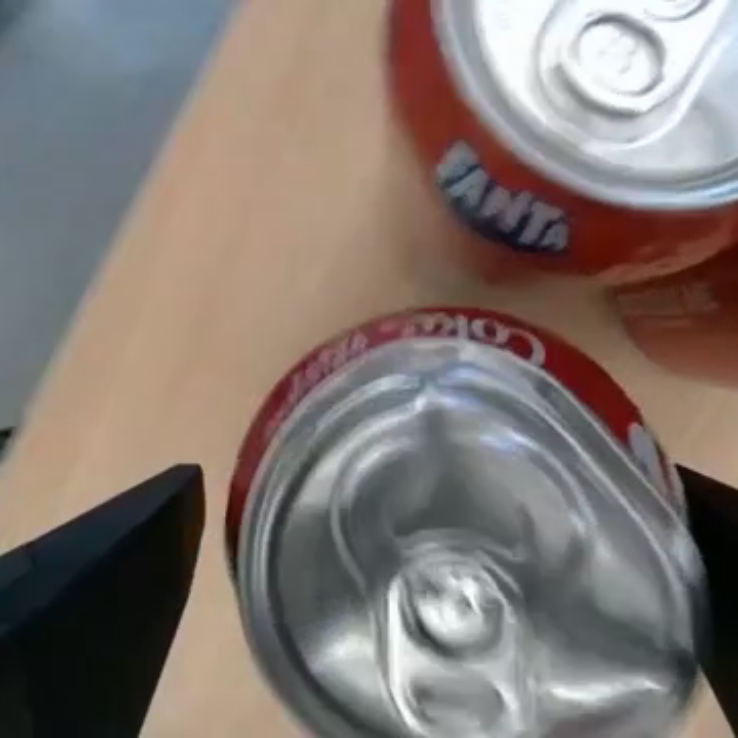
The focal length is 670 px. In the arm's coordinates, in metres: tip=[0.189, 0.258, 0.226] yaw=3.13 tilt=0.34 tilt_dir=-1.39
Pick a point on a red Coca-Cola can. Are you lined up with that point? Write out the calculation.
Red Coca-Cola can: at (472, 536)
Where the gripper would land: (415, 491)
Gap right in the image: about 0.006 m
Gap up in the image: about 0.001 m
Image right, in the arm's axes = (cos(yaw), sin(yaw)) = (cos(3.13), sin(3.13)) = (-1.000, 0.012)
Image up, in the arm's axes = (-sin(yaw), cos(yaw)) = (-0.012, -1.000)
Move = gap right * image right + gap up * image up = 0.006 * (-1.000, 0.012) + 0.001 * (-0.012, -1.000) = (-0.006, -0.001) m
Goal = tip + move = (0.189, 0.258) + (-0.006, -0.001) = (0.183, 0.257) m
Distance to move = sqrt((-0.006)^2 + (-0.001)^2) = 0.006 m
Lined up (within 0.02 m)? 0.006 < 0.02, so yes
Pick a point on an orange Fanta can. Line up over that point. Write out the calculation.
Orange Fanta can: at (657, 124)
Where the gripper would land: (415, 491)
Gap right in the image: about 0.027 m
Gap up in the image: about 0.048 m
Image right, in the arm's axes = (cos(yaw), sin(yaw)) = (cos(3.13), sin(3.13)) = (-1.000, 0.012)
Image up, in the arm's axes = (-sin(yaw), cos(yaw)) = (-0.012, -1.000)
Move = gap right * image right + gap up * image up = 0.027 * (-1.000, 0.012) + 0.048 * (-0.012, -1.000) = (-0.028, -0.048) m
Goal = tip + move = (0.189, 0.258) + (-0.028, -0.048) = (0.161, 0.210) m
Distance to move = sqrt((-0.028)^2 + (-0.048)^2) = 0.056 m
Lined up before the move (within 0.02 m)? 0.056 >= 0.02, so no
